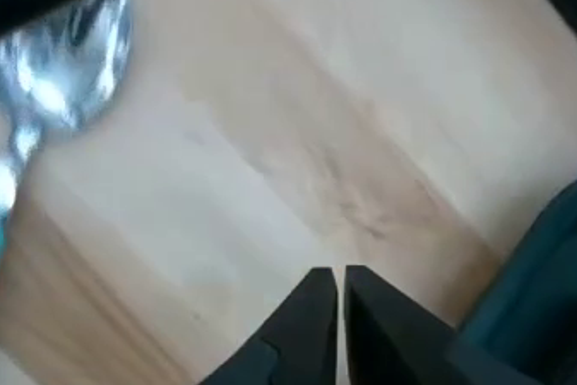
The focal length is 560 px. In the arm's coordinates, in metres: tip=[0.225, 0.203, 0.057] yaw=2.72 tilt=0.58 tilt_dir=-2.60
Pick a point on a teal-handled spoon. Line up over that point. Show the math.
Teal-handled spoon: pixel (17, 139)
Spot straight below the gripper: (252, 280)
Gap right in the image ≈ -0.069 m
Gap up in the image ≈ 0.041 m
Image right, in the arm's axes = (cos(yaw), sin(yaw)) = (cos(2.72), sin(2.72)) = (-0.912, 0.409)
Image up, in the arm's axes = (-sin(yaw), cos(yaw)) = (-0.409, -0.912)
Move = gap right · image right + gap up · image up = -0.069 · (-0.912, 0.409) + 0.041 · (-0.409, -0.912) = (0.046, -0.066) m
New position = tip + move = (0.225, 0.203) + (0.046, -0.066) = (0.271, 0.137) m
Distance to move = √(0.046² + (-0.066)²) = 0.080 m
Lined up to begin with (within 0.02 m)? 0.080 ≥ 0.02, so no
